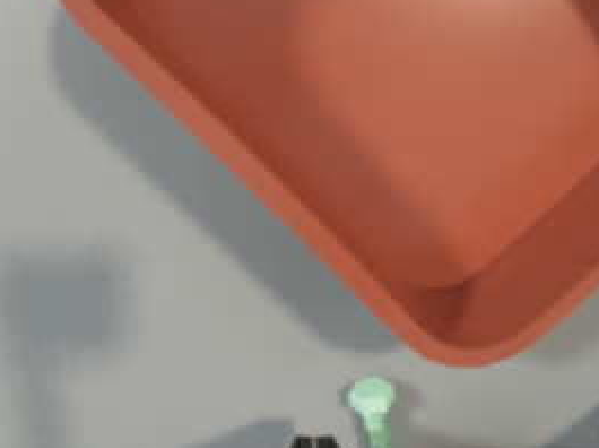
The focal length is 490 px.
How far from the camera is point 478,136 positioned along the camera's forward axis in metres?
0.13

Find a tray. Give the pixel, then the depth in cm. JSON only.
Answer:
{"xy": [417, 19], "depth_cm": 11.7}

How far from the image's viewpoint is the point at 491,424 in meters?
0.16

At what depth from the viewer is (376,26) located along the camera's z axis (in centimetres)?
11.8

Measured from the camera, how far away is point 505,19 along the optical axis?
0.12 meters

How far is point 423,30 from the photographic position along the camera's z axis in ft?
0.39

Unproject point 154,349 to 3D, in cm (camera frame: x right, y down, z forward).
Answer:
(-4.6, 3.9, 14.6)

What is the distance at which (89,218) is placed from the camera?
133mm

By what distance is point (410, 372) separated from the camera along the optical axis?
15.2 centimetres

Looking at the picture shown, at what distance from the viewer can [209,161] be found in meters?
0.13

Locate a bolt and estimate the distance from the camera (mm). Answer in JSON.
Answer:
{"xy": [374, 403], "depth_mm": 140}
